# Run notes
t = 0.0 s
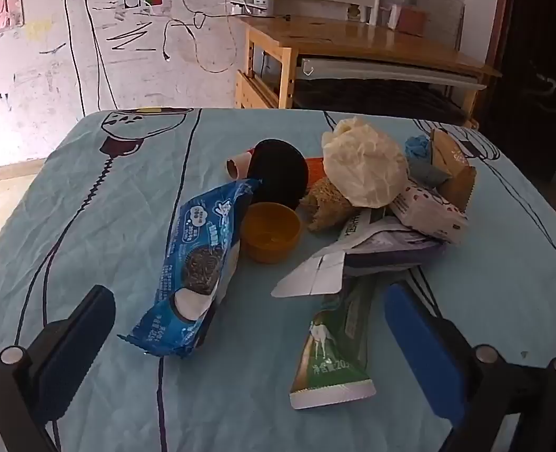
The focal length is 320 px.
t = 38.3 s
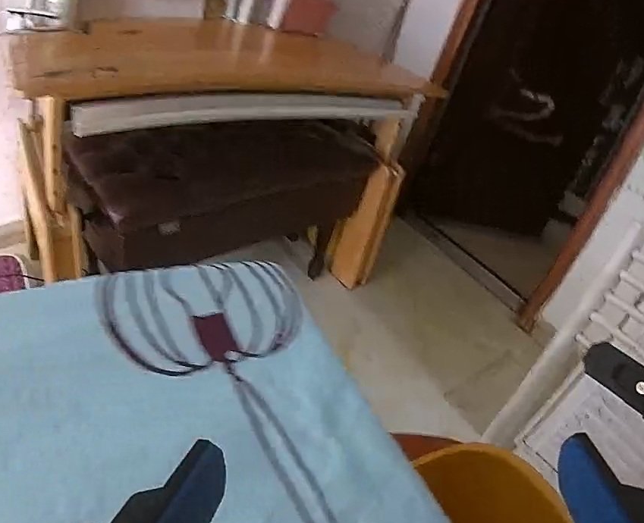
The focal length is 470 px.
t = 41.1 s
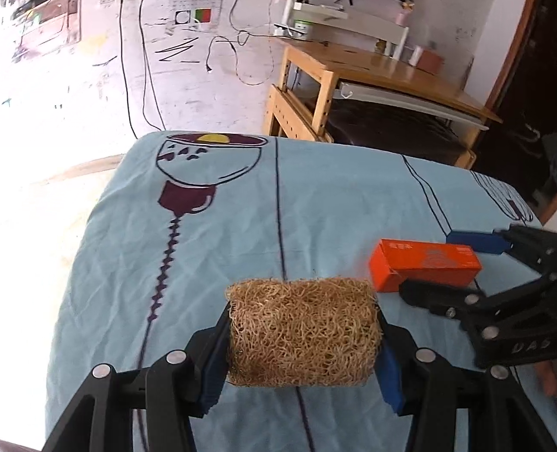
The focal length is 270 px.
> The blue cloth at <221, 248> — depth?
About 176 millimeters.
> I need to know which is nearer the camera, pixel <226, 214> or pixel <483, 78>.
Pixel <226, 214>.
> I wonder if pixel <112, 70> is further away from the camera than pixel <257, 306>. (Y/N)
Y.
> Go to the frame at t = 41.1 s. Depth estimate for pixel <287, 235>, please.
About 190 millimeters.
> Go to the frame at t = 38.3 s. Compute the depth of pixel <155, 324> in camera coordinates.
About 290 millimeters.
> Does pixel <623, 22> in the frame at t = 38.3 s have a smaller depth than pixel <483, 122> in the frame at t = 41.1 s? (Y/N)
N.
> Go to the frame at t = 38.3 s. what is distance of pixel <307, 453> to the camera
About 243 millimeters.
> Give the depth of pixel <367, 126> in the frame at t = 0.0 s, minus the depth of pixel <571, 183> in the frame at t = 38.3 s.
-2009 millimeters.
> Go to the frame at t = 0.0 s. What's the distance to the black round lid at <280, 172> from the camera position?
About 232 millimeters.
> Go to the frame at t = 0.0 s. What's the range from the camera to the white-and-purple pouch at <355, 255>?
About 152 millimeters.
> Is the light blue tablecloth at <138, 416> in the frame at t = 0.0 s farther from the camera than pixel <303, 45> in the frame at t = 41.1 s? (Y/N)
N.
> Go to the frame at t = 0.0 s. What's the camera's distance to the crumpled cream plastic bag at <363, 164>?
About 181 millimeters.
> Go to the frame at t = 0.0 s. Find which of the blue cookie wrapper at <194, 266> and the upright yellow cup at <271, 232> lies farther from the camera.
The upright yellow cup.
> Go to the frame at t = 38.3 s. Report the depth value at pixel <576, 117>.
About 1968 millimeters.
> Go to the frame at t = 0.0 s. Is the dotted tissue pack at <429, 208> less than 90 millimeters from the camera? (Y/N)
N.
